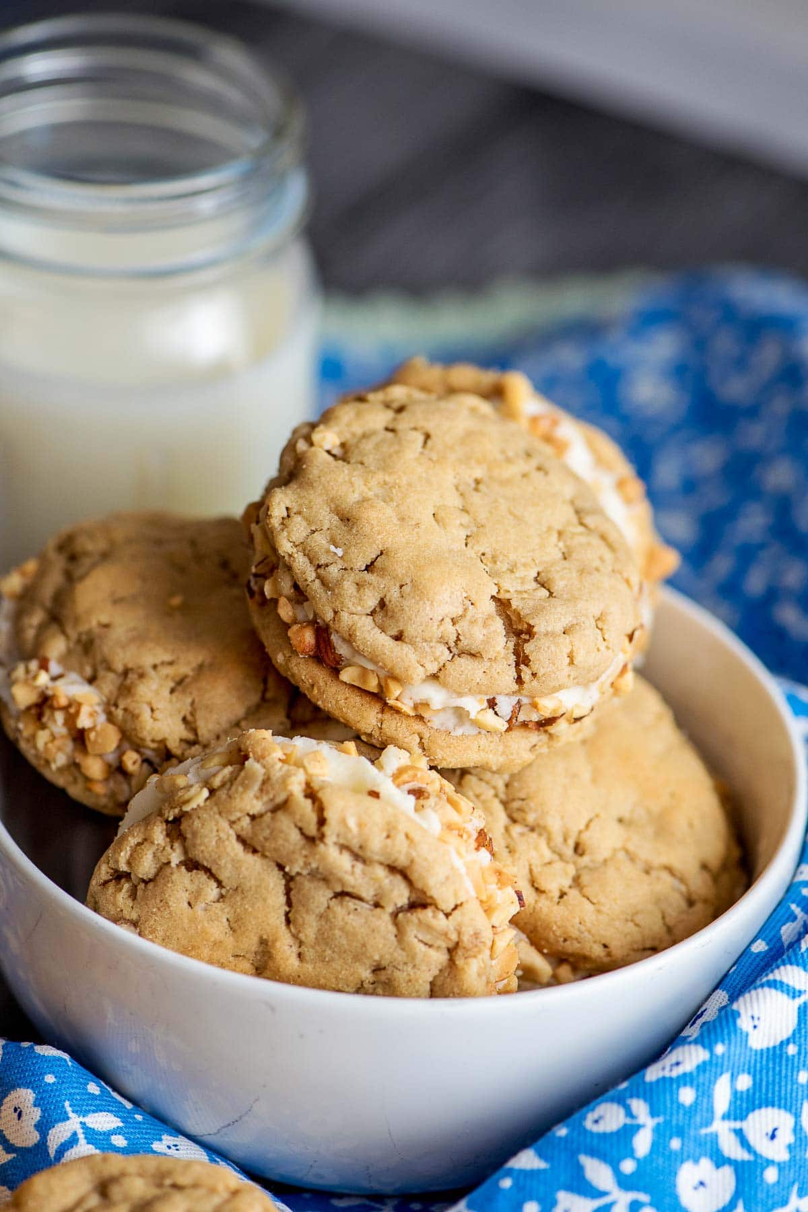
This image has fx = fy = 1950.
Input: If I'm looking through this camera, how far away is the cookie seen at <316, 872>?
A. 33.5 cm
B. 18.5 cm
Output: A
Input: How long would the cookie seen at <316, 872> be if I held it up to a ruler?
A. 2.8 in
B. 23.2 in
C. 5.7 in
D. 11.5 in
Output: A
